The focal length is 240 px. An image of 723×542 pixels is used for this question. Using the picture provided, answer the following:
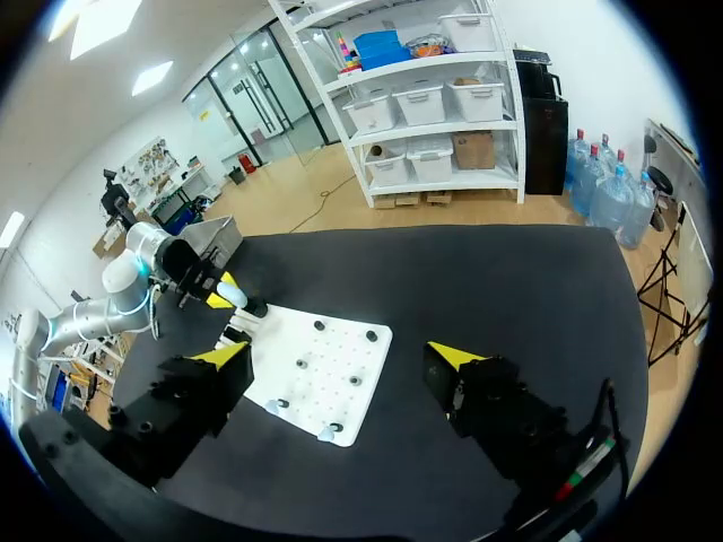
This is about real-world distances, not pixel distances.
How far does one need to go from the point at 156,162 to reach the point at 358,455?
4188 mm

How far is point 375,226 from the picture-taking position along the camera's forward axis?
164.5 centimetres

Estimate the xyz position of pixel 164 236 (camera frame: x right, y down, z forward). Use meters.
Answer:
(-0.363, -0.054, 0.370)

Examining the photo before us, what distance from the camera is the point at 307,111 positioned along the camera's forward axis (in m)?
2.98

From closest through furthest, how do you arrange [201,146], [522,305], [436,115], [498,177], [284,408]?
[522,305] → [284,408] → [436,115] → [498,177] → [201,146]

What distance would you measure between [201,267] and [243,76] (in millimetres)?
3924

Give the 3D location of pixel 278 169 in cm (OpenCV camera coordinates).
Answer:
(-105.5, -143.6, 336.4)

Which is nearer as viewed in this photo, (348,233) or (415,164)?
(348,233)

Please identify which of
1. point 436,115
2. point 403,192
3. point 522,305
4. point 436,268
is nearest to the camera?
point 522,305

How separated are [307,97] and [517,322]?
3654mm

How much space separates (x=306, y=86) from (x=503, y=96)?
8.936 feet

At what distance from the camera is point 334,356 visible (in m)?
0.29

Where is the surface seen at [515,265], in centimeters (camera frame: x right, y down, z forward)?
(23.5, 0.3, 27.4)

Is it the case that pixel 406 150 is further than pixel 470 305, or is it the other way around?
pixel 406 150

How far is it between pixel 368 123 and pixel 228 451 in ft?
5.28

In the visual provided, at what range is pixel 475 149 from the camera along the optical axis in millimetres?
1286

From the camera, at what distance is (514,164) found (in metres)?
1.33

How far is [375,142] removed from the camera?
4.640ft

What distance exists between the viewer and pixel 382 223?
5.409ft

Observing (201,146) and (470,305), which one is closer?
(470,305)

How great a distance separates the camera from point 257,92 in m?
2.84

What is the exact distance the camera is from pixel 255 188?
3.21 metres

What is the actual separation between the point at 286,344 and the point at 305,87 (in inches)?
140.60
